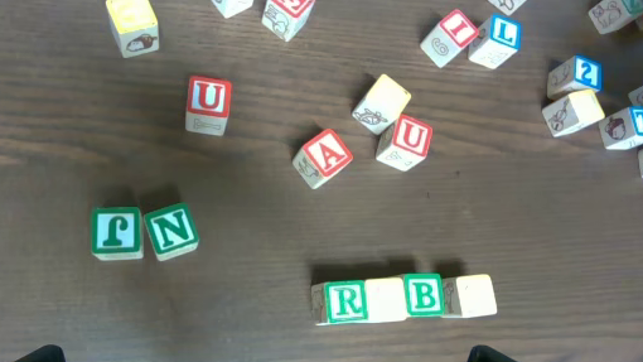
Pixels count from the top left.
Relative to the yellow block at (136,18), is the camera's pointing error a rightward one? yes
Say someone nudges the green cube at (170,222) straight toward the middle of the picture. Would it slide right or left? right
